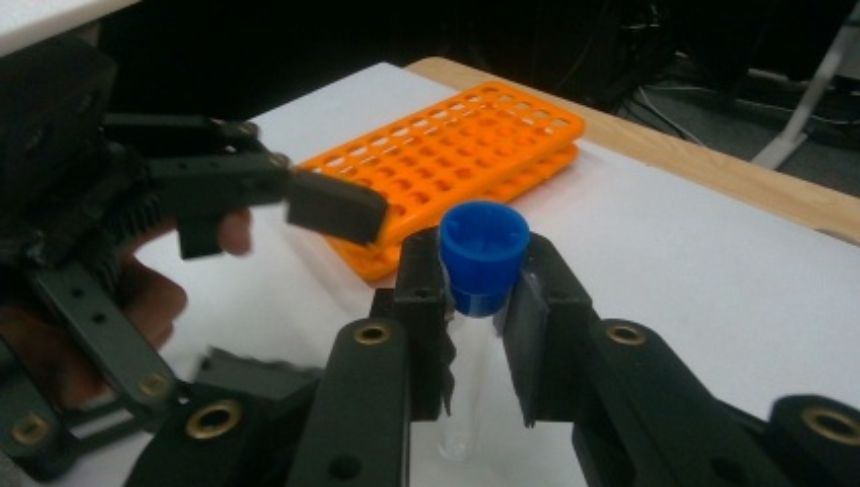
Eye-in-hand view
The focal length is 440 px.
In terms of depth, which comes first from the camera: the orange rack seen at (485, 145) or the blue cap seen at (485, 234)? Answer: That's the blue cap.
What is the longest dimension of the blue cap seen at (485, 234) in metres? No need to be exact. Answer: Roughly 0.02 m at its longest.
